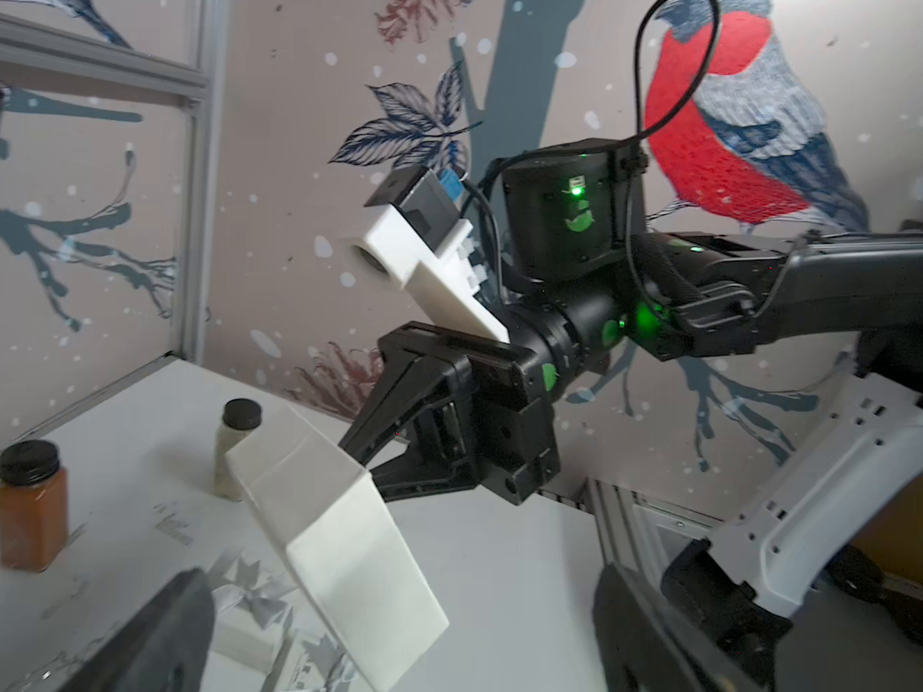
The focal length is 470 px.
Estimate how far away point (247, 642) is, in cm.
39.1
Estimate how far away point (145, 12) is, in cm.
60.1
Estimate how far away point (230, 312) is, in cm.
82.7
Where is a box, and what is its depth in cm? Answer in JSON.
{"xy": [343, 550], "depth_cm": 13.8}
